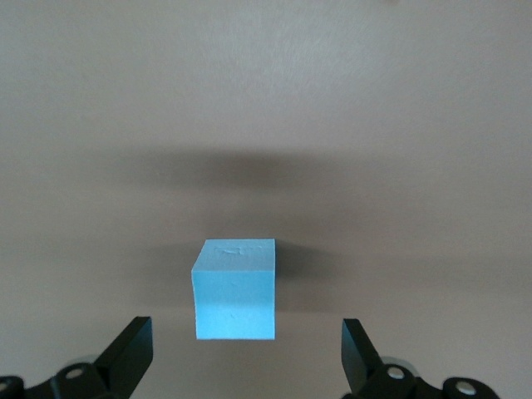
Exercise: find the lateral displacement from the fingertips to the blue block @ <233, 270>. left 1.2 cm
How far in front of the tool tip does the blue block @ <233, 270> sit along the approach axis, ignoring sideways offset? 4.5 cm
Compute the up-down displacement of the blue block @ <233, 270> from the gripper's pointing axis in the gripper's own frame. up 1.5 cm
